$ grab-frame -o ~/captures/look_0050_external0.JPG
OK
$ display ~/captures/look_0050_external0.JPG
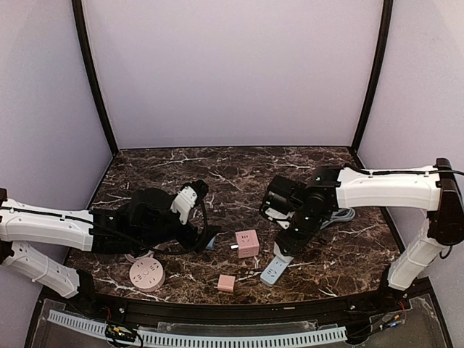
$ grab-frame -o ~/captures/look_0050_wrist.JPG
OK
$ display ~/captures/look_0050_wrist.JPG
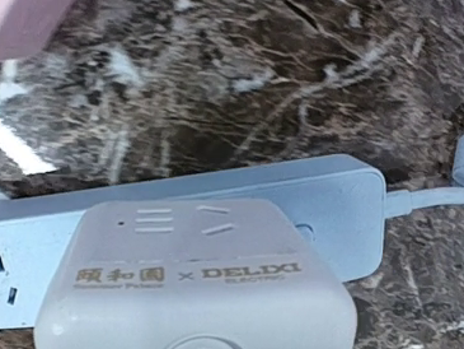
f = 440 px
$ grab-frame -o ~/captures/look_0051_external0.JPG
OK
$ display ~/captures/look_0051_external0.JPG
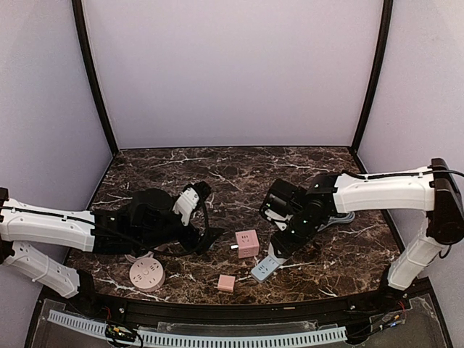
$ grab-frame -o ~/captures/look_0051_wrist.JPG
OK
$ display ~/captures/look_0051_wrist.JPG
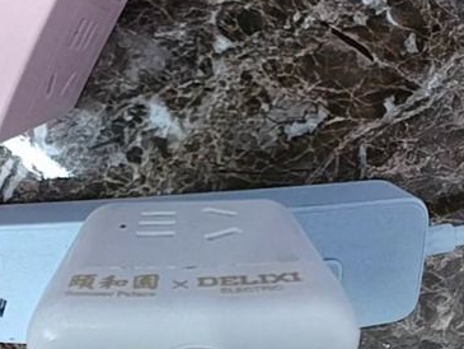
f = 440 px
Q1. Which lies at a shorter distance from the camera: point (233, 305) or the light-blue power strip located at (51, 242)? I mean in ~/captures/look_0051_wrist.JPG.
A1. Point (233, 305)

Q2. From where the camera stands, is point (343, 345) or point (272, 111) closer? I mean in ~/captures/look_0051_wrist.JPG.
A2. Point (343, 345)

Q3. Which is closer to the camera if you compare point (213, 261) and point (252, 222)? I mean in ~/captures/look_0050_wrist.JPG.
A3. Point (213, 261)

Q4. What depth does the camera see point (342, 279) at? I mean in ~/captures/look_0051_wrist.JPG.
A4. 12.9 centimetres

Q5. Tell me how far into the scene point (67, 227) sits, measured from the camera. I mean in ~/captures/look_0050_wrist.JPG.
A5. 13.4 centimetres

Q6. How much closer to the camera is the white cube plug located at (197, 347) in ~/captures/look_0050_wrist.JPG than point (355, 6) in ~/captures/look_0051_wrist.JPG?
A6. 6.7 centimetres

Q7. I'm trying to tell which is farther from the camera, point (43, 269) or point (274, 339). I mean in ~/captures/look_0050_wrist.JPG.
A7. Point (43, 269)

